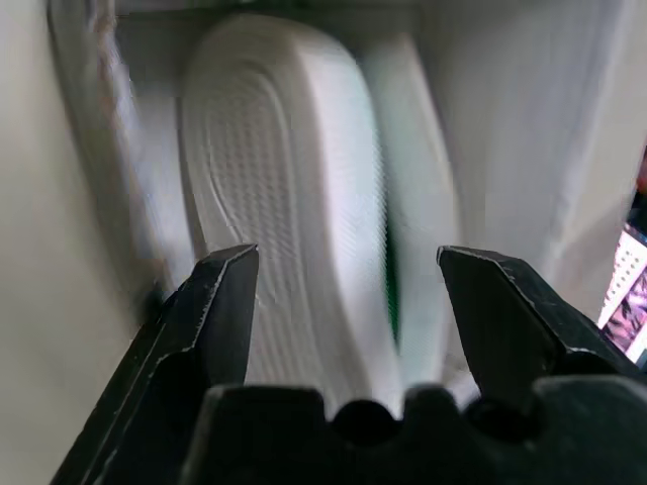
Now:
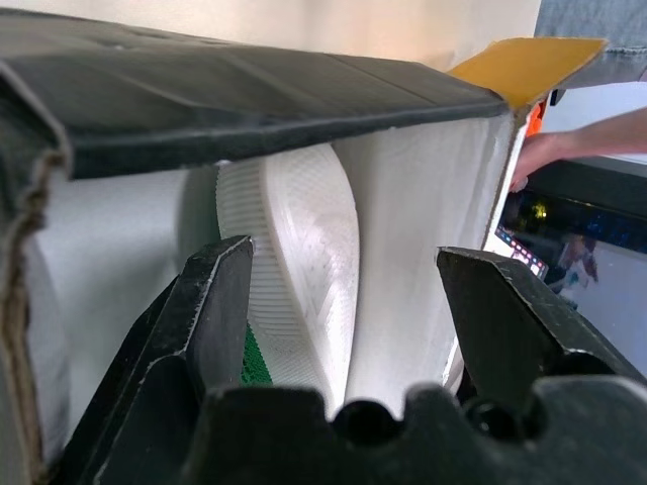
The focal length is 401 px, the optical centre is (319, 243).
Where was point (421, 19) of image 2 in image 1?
out of view
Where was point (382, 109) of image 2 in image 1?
out of view
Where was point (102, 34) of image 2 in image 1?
out of view
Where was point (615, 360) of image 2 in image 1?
on the gripper
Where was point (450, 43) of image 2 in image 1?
out of view
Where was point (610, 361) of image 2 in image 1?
on the gripper
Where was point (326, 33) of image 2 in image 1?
out of view
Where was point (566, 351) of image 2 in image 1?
on the gripper
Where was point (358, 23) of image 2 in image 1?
out of view
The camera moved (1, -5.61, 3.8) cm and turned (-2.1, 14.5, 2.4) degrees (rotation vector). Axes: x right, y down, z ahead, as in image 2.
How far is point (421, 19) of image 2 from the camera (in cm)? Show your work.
Same point in image 1: out of view, so can't triangulate
Estimated depth ≈ 18.9 cm
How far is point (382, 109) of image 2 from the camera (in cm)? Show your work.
Same point in image 1: out of view, so can't triangulate
Estimated depth ≈ 7.4 cm
